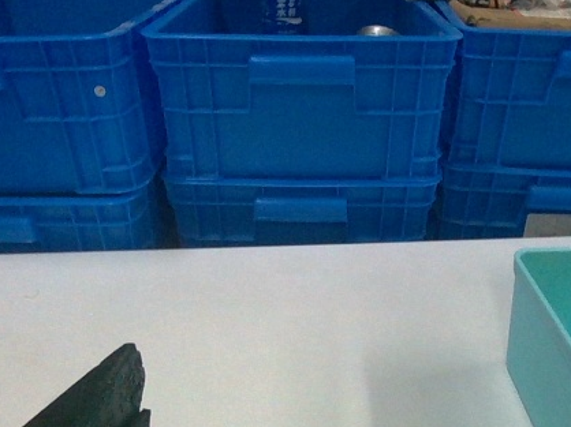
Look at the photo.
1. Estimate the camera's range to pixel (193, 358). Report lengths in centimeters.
Somewhere near 45.1cm.
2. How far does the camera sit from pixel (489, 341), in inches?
It's 17.7in away.
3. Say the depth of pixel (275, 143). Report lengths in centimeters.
The camera is 59.2cm from pixel (275, 143).
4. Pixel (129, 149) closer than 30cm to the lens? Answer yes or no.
no
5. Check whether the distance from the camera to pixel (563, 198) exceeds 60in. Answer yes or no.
no
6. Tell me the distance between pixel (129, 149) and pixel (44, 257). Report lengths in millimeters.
Around 144mm.
